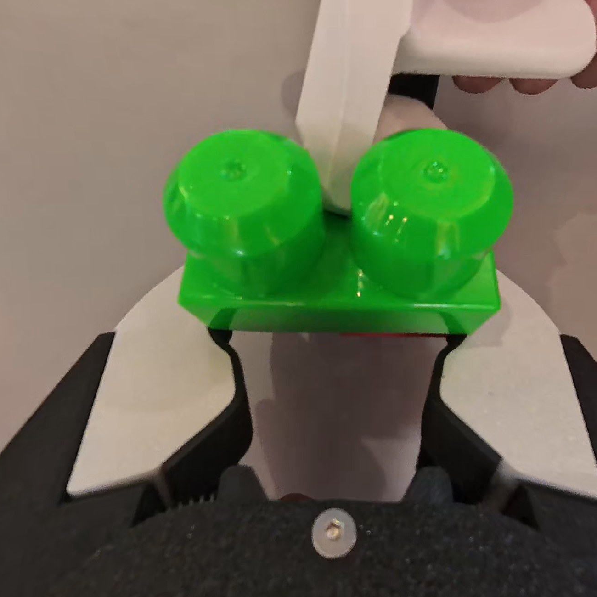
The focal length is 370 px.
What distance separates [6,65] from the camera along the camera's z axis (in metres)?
0.26

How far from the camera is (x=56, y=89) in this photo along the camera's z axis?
24.3 centimetres

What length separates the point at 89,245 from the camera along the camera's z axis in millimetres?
219

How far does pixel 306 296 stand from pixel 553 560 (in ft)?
0.17

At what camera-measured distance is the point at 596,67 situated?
108mm

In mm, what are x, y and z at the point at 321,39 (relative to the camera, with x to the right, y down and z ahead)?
(5, -50, 68)

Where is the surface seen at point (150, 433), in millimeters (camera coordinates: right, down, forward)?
(-25, 23, 71)

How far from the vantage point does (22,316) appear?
220mm

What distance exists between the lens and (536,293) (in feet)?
0.53

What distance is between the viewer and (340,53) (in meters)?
0.07

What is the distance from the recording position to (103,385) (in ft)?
0.27

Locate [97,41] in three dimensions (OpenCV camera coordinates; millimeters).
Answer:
(-126, -166, 243)

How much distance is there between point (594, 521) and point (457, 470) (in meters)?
0.02

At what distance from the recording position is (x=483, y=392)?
0.231 ft

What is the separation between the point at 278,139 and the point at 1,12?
1.071 ft

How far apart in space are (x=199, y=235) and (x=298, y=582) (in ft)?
0.16
